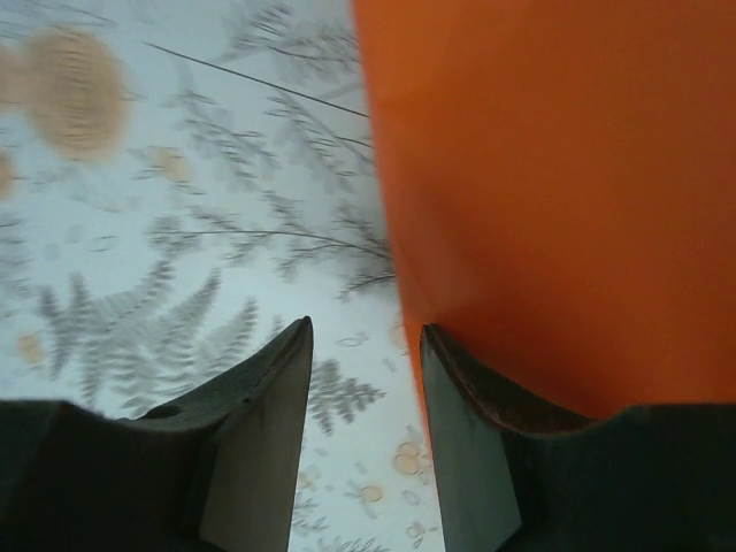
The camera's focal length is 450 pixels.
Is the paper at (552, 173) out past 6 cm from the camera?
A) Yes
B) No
A
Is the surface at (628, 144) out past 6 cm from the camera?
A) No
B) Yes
B
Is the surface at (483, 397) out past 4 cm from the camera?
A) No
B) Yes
B
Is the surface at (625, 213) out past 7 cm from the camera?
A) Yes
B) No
A
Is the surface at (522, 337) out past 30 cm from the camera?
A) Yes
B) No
B
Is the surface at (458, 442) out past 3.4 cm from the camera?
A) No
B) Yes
B
